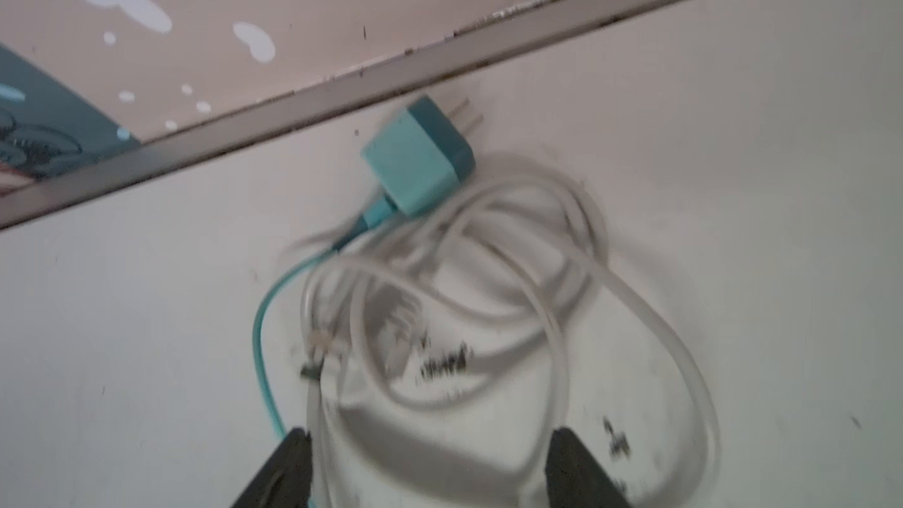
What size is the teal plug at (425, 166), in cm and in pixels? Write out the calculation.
Physical size ≈ 4.6 cm
Opposite edges: (391, 118), (447, 197)
Size in the image = √((447 − 391)² + (197 − 118)²) = 97 px
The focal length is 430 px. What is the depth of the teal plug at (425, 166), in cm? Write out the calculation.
Depth = focal length × physical size ÷ size in the image = 430 × 4.6 ÷ 97 = 20.4 cm
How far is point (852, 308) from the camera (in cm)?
18.3
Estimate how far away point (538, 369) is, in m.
0.20
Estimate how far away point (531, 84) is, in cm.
23.7
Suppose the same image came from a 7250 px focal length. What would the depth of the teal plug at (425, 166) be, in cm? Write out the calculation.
Depth = focal length × physical size ÷ size in the image = 7250 × 4.6 ÷ 97 = 343.8 cm
